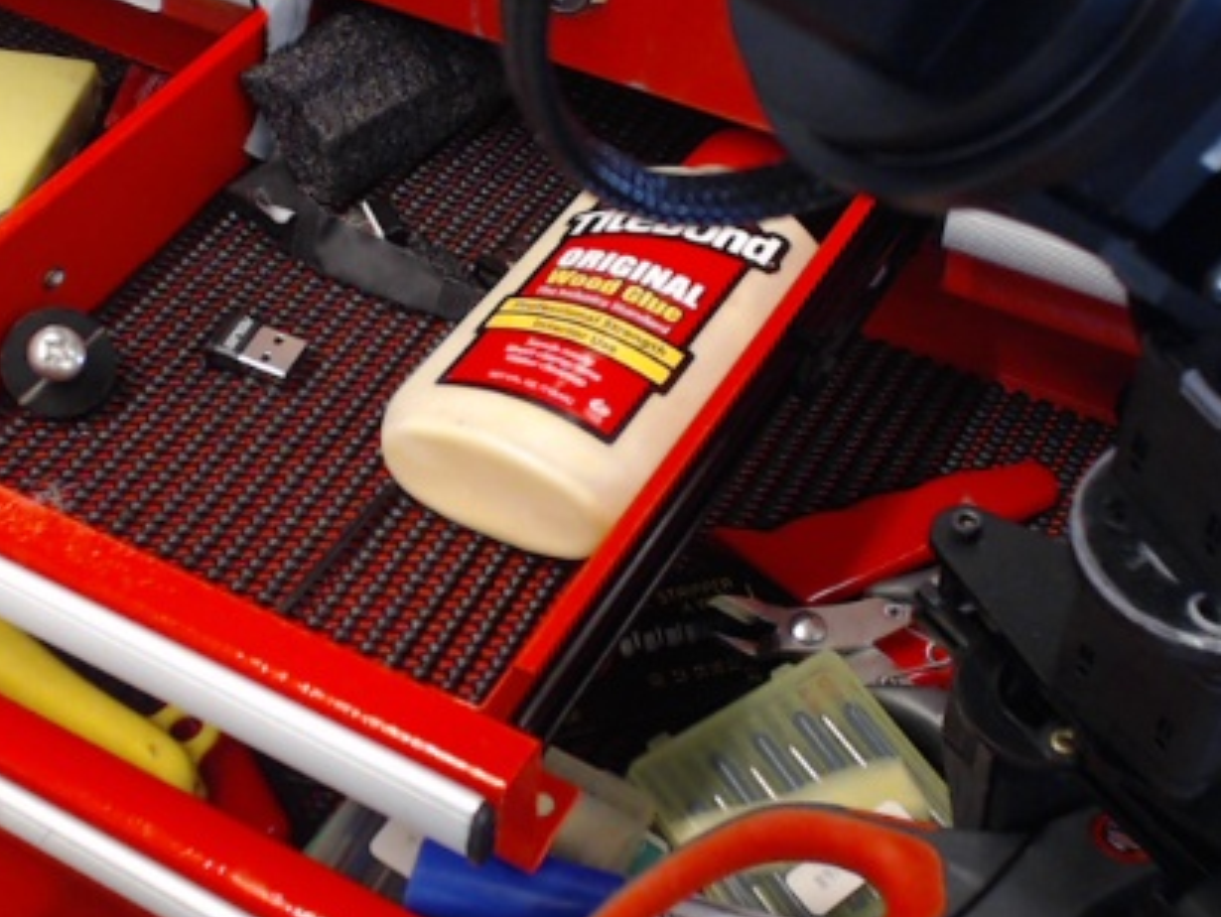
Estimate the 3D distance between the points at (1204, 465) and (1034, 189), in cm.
9.3
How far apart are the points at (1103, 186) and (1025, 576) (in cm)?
14.4
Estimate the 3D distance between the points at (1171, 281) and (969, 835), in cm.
18.3
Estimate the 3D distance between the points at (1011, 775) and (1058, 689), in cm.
3.9
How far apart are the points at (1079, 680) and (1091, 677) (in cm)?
0.4
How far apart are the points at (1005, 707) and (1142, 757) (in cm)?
3.6
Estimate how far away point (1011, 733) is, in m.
0.305
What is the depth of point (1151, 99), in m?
0.140
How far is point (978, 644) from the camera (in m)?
0.310
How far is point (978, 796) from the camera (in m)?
0.320
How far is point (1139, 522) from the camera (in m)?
0.247
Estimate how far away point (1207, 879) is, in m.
0.283
